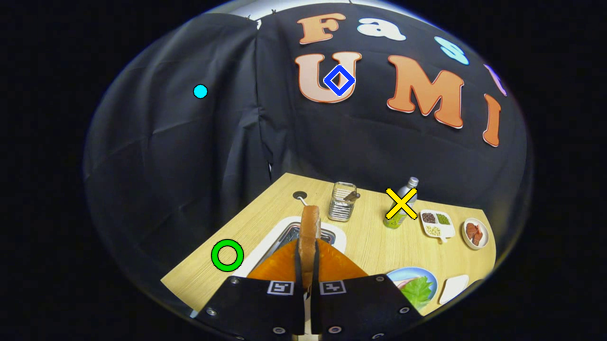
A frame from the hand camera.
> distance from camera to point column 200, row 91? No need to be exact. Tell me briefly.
Looks like 444mm.
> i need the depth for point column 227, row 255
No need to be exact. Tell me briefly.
309mm, roughly.
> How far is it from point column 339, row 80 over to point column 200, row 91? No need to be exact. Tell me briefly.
The distance is about 610mm.
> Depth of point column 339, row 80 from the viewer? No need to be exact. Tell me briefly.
I'd say 549mm.
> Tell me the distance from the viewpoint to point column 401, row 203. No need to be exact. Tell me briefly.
It's about 375mm away.
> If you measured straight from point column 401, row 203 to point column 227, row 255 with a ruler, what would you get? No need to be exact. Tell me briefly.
About 494mm, straight-line.
